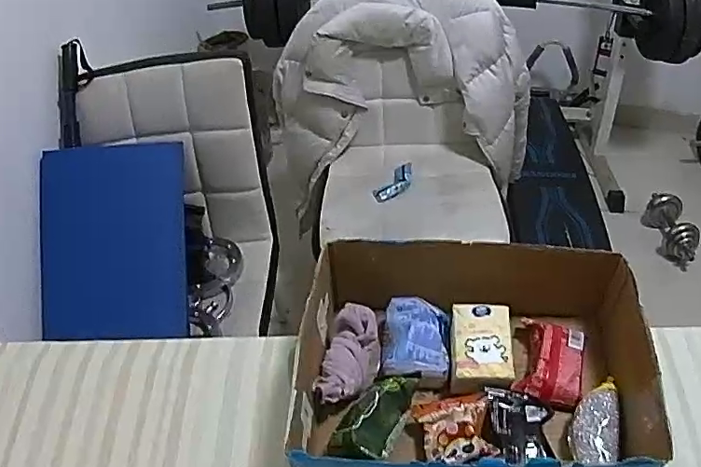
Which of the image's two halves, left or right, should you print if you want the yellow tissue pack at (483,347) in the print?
Right

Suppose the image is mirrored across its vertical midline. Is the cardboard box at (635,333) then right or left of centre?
Left

